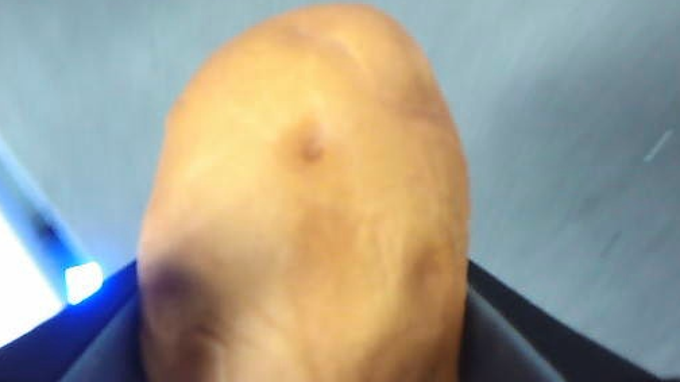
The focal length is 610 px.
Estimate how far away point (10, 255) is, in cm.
37.9
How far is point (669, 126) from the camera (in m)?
0.342
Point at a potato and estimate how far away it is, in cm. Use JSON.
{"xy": [306, 239], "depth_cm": 8.6}
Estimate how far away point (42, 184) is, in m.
0.379
